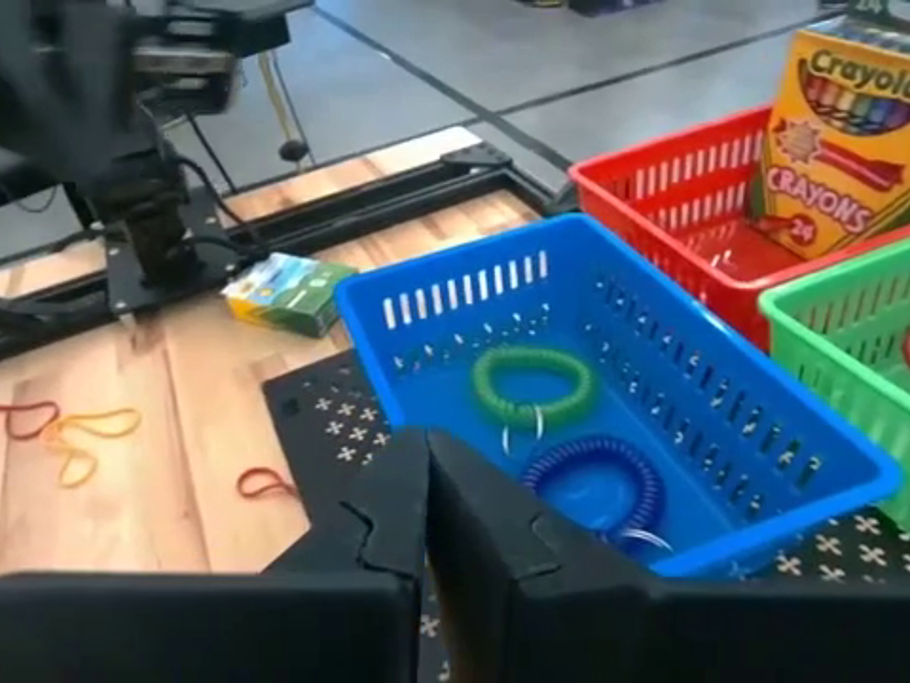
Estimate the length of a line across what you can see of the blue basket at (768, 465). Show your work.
True size: about 15.4 cm
Edge pixels: (414, 260), (778, 547)
Size in pixels = sqrt((778 - 414)^2 + (547 - 260)^2) = 464 px
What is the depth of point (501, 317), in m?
0.271
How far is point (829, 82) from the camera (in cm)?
25.8
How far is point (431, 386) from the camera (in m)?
0.268
